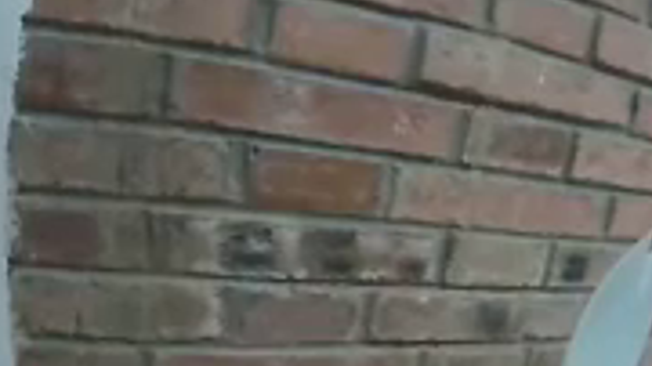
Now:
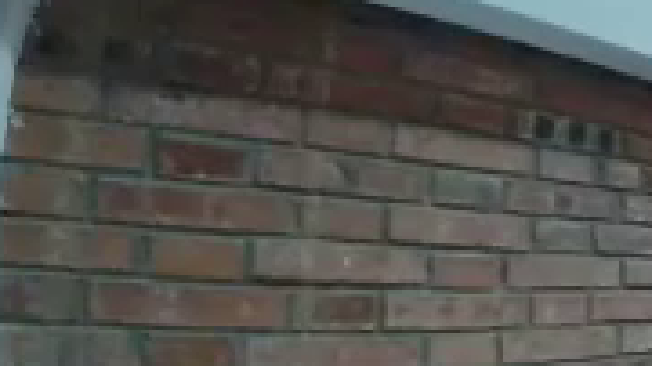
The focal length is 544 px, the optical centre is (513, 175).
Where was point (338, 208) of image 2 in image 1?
[541, 4]
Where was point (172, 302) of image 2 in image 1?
[298, 103]
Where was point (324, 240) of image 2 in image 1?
[517, 46]
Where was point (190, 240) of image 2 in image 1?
[336, 14]
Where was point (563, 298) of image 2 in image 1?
out of view
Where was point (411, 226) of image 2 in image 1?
[621, 48]
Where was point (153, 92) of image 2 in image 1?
out of view
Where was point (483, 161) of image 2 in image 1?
out of view
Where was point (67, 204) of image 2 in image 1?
out of view
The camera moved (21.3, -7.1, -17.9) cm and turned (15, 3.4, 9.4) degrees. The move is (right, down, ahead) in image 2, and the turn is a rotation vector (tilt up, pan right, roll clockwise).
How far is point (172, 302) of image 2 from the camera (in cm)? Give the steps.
Same point in image 1: (298, 103)
Lens distortion: too large to triangulate
Estimated depth ≈ 57.9 cm
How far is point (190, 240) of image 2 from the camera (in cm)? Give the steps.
Same point in image 1: (336, 14)
Lens distortion: too large to triangulate
Estimated depth ≈ 59.8 cm
